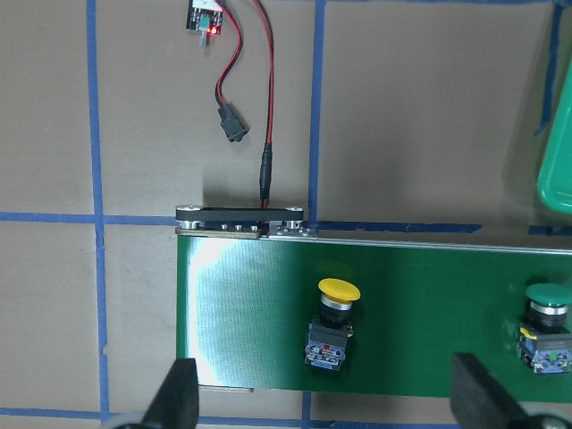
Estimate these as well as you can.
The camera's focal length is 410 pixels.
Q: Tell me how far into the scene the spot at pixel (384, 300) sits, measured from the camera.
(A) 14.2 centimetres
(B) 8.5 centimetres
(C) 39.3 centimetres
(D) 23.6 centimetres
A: (C)
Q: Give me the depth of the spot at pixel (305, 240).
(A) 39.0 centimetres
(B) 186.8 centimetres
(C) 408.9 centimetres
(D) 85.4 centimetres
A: (A)
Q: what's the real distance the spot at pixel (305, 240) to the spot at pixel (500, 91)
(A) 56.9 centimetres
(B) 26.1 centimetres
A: (B)
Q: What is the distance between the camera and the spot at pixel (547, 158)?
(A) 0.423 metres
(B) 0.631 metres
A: (A)
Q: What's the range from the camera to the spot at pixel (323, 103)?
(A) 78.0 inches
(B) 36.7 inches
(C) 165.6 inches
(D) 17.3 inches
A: (D)
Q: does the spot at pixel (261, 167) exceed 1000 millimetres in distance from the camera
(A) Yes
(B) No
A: (B)
